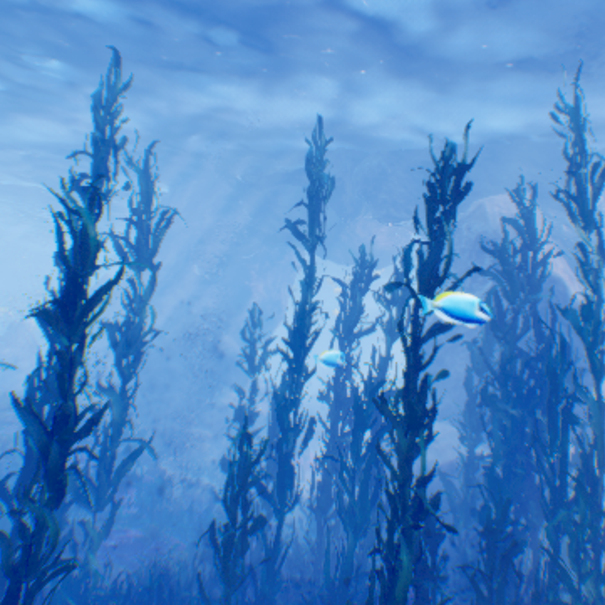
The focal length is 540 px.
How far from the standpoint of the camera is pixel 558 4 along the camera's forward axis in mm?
10637

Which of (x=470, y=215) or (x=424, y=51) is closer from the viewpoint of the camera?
(x=424, y=51)

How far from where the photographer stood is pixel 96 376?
91.7 ft

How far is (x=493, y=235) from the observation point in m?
14.6

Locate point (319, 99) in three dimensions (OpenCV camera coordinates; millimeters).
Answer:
(569, -6636, 16597)

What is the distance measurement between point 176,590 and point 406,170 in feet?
49.1

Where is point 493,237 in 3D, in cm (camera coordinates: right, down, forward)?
(541, -191, 1461)

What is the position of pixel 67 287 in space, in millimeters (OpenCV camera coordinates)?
(-2189, -193, 5270)

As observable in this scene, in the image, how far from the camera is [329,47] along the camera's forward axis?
536 inches

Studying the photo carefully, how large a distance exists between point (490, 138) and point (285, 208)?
9817 mm

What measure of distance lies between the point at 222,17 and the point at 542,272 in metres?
10.1

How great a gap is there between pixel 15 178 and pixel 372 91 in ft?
78.5

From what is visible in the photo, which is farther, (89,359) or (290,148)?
(89,359)

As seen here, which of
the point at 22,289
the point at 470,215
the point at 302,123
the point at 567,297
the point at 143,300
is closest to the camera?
the point at 143,300

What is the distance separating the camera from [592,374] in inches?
256

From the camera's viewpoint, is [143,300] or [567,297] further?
[567,297]

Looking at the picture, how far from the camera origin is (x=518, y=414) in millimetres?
8286

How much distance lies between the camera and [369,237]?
2417 cm

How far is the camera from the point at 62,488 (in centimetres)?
529

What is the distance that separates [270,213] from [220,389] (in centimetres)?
823

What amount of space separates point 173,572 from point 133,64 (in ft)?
44.6

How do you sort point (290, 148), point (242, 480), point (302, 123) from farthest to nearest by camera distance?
point (290, 148) → point (302, 123) → point (242, 480)

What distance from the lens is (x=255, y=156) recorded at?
22428mm
